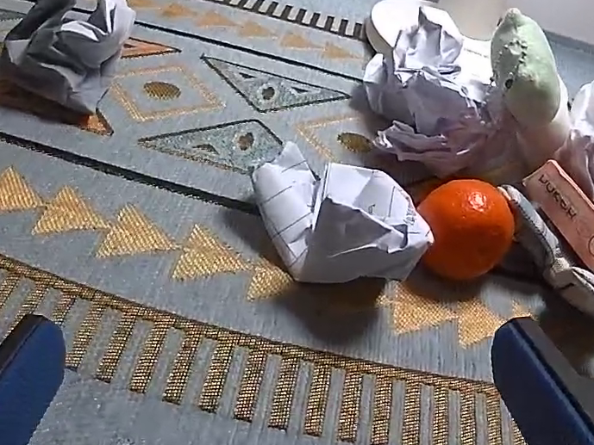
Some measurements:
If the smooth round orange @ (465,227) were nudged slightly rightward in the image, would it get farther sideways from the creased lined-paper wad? yes
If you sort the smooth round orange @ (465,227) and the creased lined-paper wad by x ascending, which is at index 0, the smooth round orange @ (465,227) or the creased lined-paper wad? the creased lined-paper wad
